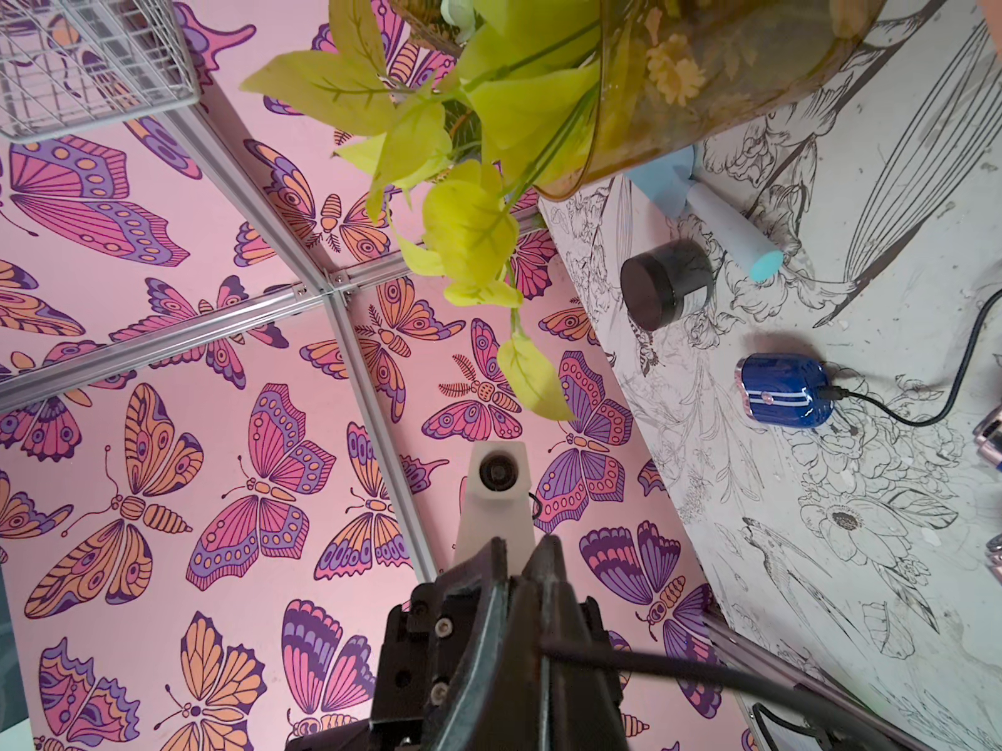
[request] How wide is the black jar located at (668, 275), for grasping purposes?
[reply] About 8.5 centimeters
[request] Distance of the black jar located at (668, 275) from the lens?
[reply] About 37.9 centimeters
